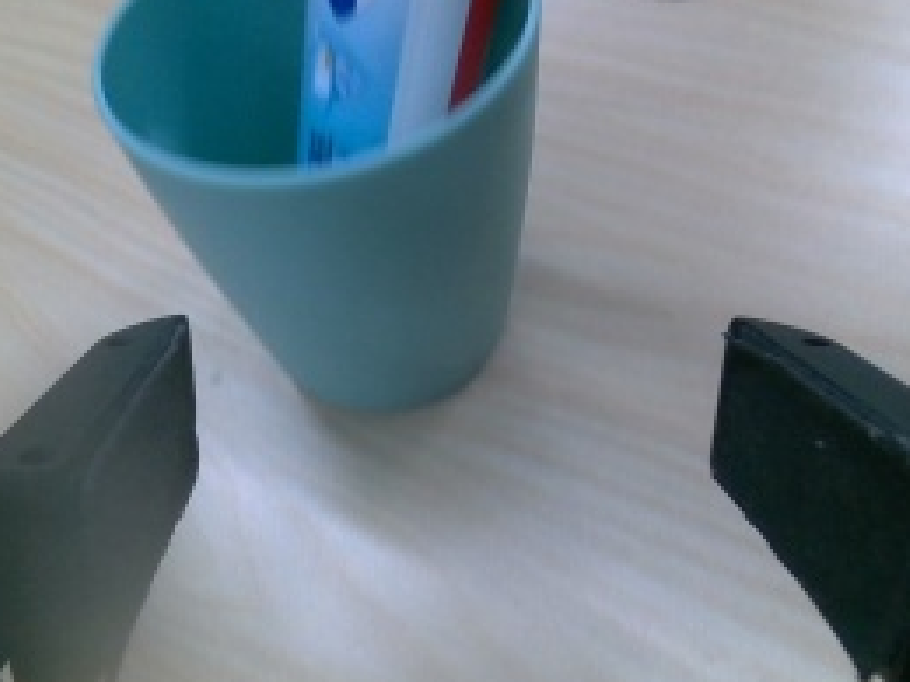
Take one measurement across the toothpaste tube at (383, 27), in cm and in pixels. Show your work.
True span ≈ 3.6 cm
Edges: (310, 23), (488, 34)
Apparent span = sqrt((488 - 310)^2 + (34 - 23)^2) = 178 px
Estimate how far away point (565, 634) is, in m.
0.17
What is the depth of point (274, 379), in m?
0.22
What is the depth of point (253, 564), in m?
0.19
